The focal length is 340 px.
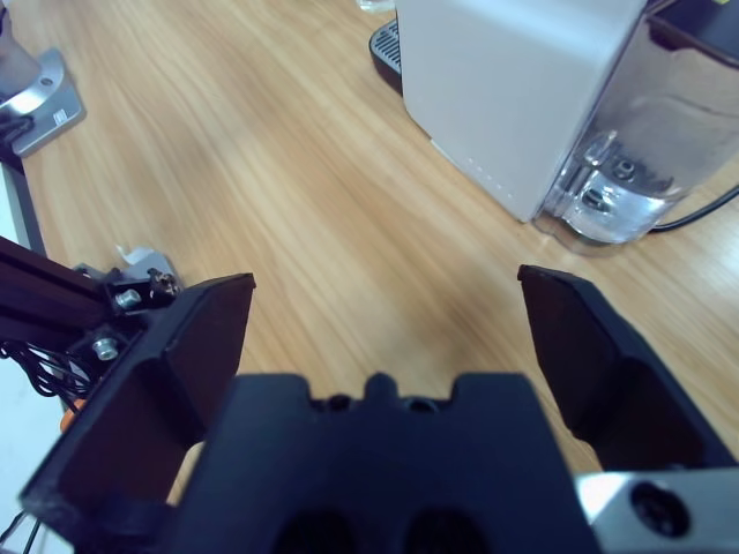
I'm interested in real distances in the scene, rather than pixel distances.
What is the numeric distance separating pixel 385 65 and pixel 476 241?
212 mm

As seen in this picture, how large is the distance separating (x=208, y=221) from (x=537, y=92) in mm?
295

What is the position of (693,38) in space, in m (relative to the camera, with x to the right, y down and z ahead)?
(0.123, -0.100, 0.127)

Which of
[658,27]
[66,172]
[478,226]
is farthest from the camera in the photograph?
[66,172]

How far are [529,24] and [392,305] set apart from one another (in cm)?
19.5

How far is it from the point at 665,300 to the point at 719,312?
0.126 ft

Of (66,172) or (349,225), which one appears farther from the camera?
(66,172)

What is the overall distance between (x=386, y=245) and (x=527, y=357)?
0.14m

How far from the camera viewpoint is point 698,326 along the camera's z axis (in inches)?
9.73

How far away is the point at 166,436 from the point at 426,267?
236 millimetres

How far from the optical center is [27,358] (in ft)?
0.76

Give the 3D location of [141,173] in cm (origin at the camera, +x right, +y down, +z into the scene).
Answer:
(-25.6, -12.9, 36.7)

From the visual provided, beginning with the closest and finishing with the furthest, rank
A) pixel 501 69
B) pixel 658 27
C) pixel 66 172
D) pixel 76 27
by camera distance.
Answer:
pixel 658 27 < pixel 501 69 < pixel 66 172 < pixel 76 27

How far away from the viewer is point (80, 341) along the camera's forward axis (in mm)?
249

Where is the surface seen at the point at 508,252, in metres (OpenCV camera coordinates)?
(0.108, -0.034, 0.285)

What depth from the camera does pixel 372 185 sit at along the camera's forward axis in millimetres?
326

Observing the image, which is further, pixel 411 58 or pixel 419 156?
pixel 419 156

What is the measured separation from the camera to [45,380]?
9.57 inches

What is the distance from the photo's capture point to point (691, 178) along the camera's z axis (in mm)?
182

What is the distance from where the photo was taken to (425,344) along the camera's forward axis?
266 mm

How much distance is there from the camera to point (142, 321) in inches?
10.74

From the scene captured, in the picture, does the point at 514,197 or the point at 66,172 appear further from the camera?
the point at 66,172

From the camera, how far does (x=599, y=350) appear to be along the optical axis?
0.257 feet
